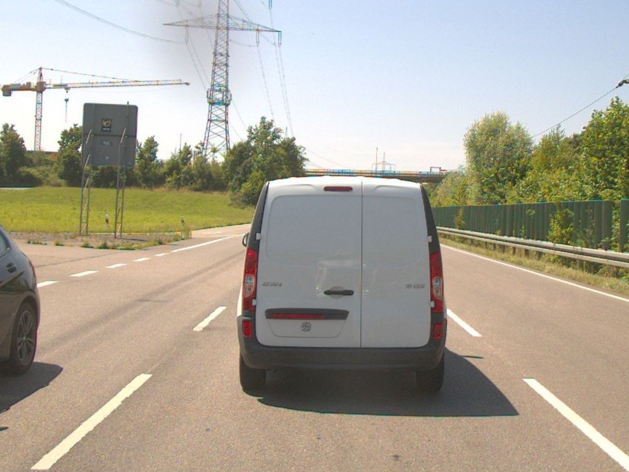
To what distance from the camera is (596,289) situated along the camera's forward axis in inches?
724

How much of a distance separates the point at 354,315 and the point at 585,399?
6.85 feet

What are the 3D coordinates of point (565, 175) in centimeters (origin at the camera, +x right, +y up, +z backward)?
(1049, 242, -3658)

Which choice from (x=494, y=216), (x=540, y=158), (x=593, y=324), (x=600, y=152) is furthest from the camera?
(x=540, y=158)

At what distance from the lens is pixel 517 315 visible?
1327 centimetres

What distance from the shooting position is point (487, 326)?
39.0ft

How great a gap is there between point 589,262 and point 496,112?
101 ft

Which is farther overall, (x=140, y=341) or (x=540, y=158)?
(x=540, y=158)

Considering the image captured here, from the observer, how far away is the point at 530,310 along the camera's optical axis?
1405 cm

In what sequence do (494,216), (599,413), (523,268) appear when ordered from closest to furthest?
1. (599,413)
2. (523,268)
3. (494,216)

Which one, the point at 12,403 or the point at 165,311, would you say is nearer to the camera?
the point at 12,403

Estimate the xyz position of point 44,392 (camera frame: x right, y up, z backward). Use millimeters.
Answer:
(-2210, -1217, -7435)

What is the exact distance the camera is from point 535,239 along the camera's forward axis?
29992mm

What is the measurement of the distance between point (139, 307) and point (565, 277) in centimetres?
1202

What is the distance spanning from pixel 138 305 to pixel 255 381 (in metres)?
7.09

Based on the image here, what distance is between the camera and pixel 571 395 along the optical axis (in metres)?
7.39

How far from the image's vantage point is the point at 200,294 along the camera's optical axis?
51.8 feet

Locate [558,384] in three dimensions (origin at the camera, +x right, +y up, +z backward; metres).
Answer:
(2.17, -1.26, -7.82)

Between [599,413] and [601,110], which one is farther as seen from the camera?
[601,110]

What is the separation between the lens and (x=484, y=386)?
25.5ft

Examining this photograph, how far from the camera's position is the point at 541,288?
18.6 metres

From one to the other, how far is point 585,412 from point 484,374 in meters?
1.62

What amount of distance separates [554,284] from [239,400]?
1368cm
